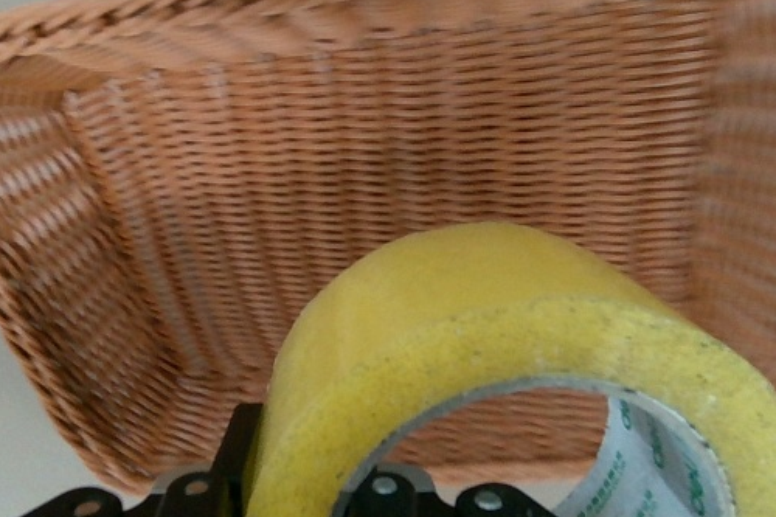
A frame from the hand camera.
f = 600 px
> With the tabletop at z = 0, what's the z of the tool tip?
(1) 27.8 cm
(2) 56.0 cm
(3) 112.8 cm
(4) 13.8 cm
4
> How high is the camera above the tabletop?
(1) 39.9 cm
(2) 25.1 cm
2
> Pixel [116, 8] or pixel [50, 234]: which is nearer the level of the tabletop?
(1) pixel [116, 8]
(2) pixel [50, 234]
2
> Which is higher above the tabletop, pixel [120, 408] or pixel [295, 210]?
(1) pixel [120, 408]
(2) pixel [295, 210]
1
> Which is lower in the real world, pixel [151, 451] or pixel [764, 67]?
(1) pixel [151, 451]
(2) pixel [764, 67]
2
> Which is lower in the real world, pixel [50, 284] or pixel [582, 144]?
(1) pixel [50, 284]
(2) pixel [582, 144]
2
